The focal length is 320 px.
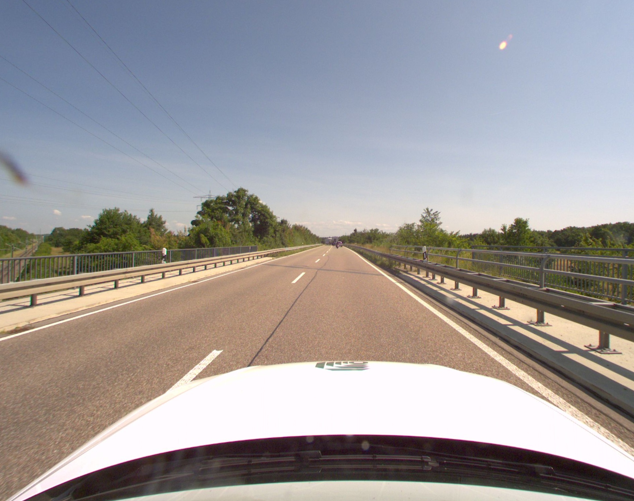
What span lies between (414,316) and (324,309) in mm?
2005

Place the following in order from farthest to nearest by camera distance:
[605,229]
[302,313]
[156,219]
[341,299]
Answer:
1. [156,219]
2. [605,229]
3. [341,299]
4. [302,313]

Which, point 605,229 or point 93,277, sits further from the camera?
point 605,229

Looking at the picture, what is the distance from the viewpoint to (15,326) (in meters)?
6.39

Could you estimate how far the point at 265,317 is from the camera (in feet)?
22.0

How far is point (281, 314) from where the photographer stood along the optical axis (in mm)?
6915

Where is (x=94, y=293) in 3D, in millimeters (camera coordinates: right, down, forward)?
(-6280, 1187, 9613)

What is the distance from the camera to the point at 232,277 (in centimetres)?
1479

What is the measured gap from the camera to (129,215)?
6978 centimetres

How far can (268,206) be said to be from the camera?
45171 mm

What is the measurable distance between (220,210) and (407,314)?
34.4 meters

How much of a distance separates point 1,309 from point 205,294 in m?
4.27

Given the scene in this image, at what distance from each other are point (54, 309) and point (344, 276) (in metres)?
9.78

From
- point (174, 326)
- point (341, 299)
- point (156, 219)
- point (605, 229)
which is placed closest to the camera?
point (174, 326)

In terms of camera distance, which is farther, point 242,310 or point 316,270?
point 316,270

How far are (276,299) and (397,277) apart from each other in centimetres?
627

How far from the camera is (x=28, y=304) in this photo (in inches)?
314

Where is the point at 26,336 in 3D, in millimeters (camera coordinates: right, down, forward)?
(-4839, 1407, 5788)

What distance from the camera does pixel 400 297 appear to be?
8615 mm

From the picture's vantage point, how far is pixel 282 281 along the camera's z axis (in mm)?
12713

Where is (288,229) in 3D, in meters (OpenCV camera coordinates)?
(-5.43, -4.17, 63.13)

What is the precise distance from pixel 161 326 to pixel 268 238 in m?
43.1

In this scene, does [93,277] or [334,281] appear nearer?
[93,277]
